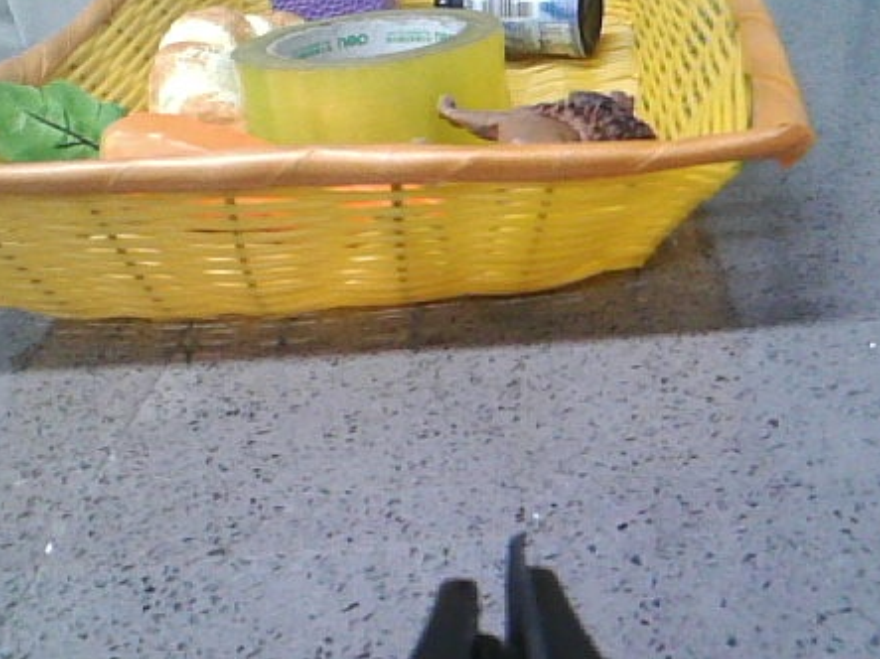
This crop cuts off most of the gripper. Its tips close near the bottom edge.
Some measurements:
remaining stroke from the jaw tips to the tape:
11 inches
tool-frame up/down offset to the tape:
2 inches up
